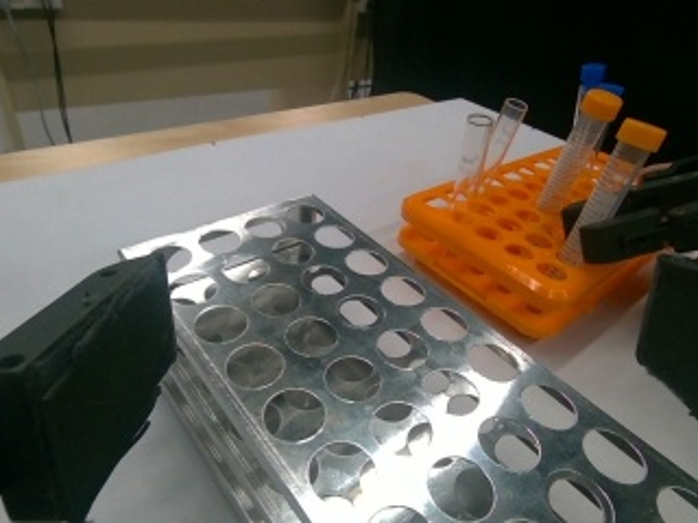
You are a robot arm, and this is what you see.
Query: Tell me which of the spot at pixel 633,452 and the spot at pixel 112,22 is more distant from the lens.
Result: It would be the spot at pixel 112,22.
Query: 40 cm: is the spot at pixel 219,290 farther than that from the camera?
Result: no
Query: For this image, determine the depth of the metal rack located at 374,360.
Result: That's 16.5 cm.
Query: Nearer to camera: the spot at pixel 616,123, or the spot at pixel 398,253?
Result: The spot at pixel 398,253 is closest.
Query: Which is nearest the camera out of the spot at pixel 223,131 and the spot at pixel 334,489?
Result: I'd say the spot at pixel 334,489.
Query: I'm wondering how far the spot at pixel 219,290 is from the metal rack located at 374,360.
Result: It's about 6.7 cm.
